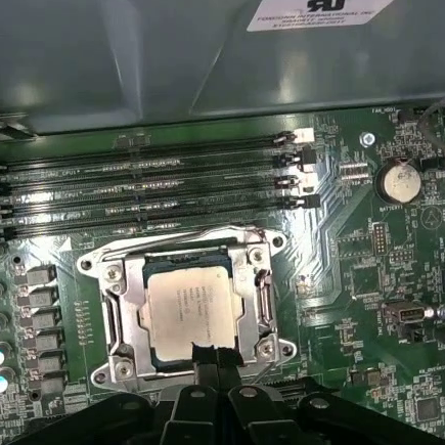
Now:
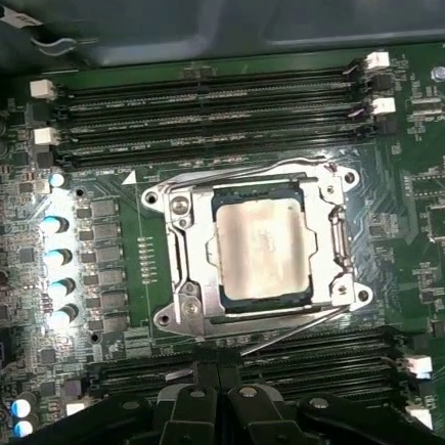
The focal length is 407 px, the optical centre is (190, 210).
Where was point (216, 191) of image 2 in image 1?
[148, 258]
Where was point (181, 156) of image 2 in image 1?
[115, 222]
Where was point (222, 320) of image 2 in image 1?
[154, 377]
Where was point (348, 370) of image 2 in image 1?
hidden
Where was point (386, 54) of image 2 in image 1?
[311, 129]
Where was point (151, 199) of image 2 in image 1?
[86, 266]
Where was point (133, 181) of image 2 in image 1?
[68, 248]
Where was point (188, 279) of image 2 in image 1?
[122, 342]
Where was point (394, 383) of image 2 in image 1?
hidden
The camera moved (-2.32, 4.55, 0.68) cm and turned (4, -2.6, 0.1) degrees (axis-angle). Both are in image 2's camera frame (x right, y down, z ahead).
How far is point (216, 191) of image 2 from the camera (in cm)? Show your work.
Same point in image 1: (148, 258)
Lens distortion: small
Corrected for the turn = (148, 258) rotated by (-4, 2.6, -0.1) degrees = (166, 287)
Disparity in y = 287 - 191 = 96 px
Pixels from centre = 287 - 210 = 77 px
Depth = (focal length * move down - pixels from centre * move ahead) / disparity = (407 * 4.55 - 77 * 0.68) / 96 = (1851.85 - 52.36) / 96 = 1799.49 / 96 = 18.7 cm
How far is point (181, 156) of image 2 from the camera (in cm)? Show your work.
Same point in image 1: (115, 222)
Lens distortion: small
Corrected for the turn = (115, 222) rotated by (-4, 2.6, -0.1) degrees = (134, 250)
Disparity in y = 250 - 156 = 94 px
Pixels from centre = 250 - 210 = 40 px
Depth = (focal length * move down - pixels from centre * move ahead) / disparity = (407 * 4.55 - 40 * 0.68) / 94 = (1851.85 - 27.2) / 94 = 1824.65 / 94 = 19.4 cm
